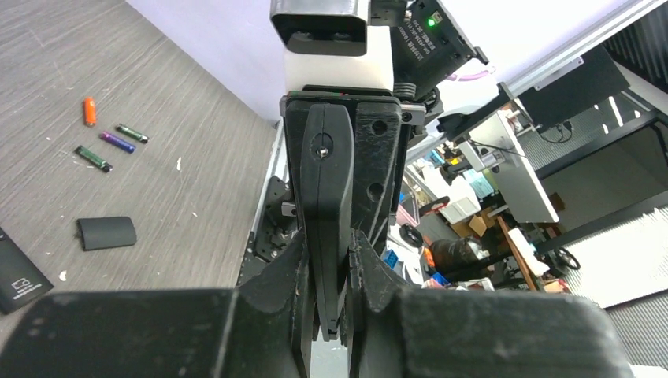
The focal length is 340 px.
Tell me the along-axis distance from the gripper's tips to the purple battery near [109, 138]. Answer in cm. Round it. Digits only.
27
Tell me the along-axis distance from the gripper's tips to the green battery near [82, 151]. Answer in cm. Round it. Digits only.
22
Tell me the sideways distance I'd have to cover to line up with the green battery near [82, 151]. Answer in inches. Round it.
left: 12
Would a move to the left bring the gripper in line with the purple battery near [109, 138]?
Yes.
